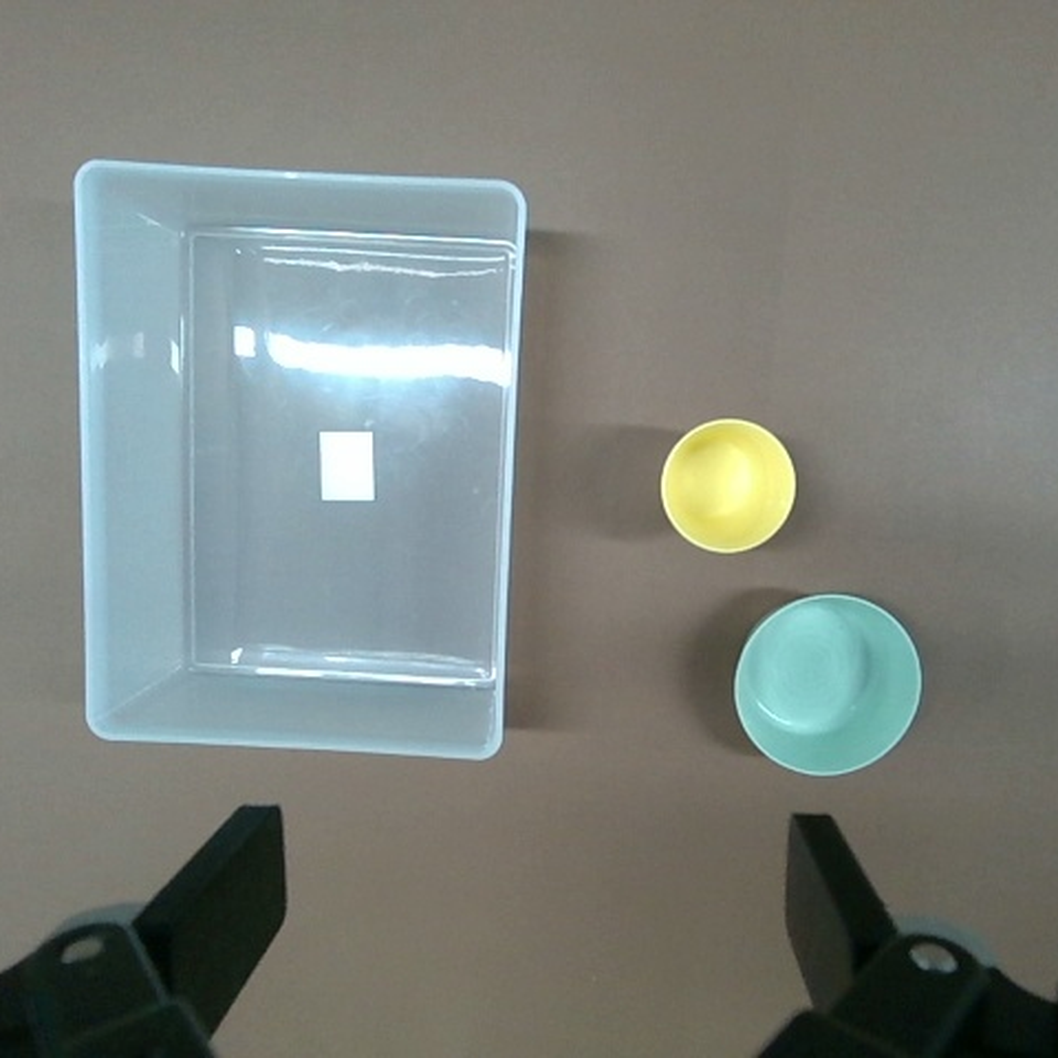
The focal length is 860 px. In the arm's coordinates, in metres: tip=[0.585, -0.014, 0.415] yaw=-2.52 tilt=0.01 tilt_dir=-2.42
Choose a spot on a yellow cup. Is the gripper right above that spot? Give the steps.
Yellow cup: at (728, 483)
Where the gripper would land: (573, 576)
Error right in the picture: about 0.104 m
Error up in the picture: about 0.061 m
Picture right, in the arm's axes = (cos(yaw), sin(yaw)) = (cos(-2.52), sin(-2.52)) = (-0.813, -0.582)
Picture up, in the arm's axes = (-sin(yaw), cos(yaw)) = (0.582, -0.813)
Move = error right * picture right + error up * picture up = 0.104 * (-0.813, -0.582) + 0.061 * (0.582, -0.813) = (-0.049, -0.110) m
New position = tip + move = (0.585, -0.014) + (-0.049, -0.110) = (0.536, -0.124) m
Length of the move = sqrt((-0.049)^2 + (-0.110)^2) = 0.120 m
Lined up (within 0.02 m)? 0.120 >= 0.02, so no
